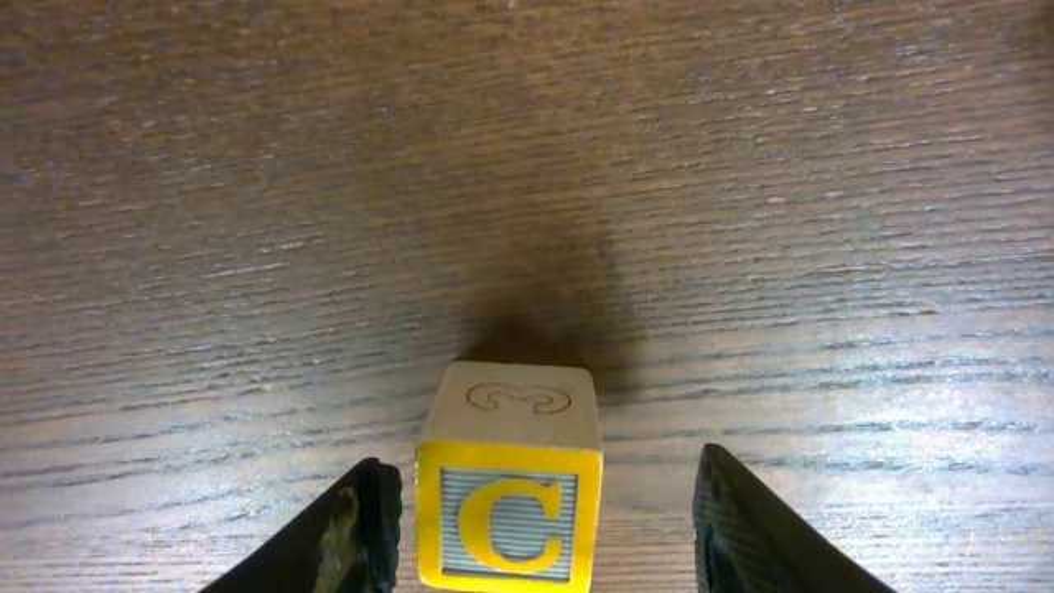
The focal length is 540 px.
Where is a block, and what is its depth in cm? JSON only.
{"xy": [511, 458], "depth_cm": 8.4}
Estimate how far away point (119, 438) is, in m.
0.123
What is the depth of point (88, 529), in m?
0.132
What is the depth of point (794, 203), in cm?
10.0
